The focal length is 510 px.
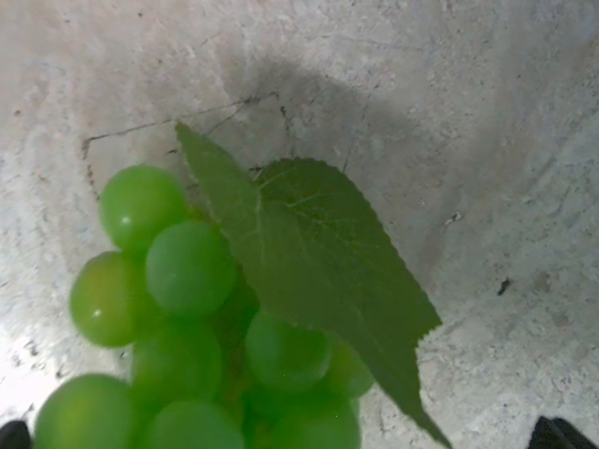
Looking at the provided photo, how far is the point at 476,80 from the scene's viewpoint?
151 mm

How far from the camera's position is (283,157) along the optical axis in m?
0.143

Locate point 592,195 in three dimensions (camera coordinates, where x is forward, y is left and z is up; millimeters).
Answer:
(166, -92, 10)

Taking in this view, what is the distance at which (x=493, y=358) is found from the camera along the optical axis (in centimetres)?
16.9

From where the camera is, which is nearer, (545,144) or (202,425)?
(202,425)

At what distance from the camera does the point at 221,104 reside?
0.137 m

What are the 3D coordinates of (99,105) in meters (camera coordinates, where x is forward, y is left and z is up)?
(0.130, 0.052, 0.030)

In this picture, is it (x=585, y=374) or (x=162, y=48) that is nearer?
(x=162, y=48)

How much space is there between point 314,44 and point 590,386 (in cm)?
13.7

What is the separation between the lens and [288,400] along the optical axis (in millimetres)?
108

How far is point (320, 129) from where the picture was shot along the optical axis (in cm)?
14.4

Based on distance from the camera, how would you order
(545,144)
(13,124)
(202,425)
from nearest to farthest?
(202,425), (13,124), (545,144)

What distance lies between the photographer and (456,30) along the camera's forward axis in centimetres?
14.7

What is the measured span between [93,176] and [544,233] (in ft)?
0.443

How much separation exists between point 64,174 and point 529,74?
13.7 cm

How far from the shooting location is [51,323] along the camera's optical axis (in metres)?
0.139

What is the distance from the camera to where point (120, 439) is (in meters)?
0.088

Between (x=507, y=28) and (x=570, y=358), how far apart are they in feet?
0.331

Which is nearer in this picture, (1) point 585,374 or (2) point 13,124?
(2) point 13,124

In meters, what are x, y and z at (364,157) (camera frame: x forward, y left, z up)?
(0.148, -0.019, 0.019)

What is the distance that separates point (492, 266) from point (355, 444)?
0.078 meters

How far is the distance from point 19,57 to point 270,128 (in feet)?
0.220

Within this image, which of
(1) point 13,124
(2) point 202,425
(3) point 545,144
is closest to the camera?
(2) point 202,425
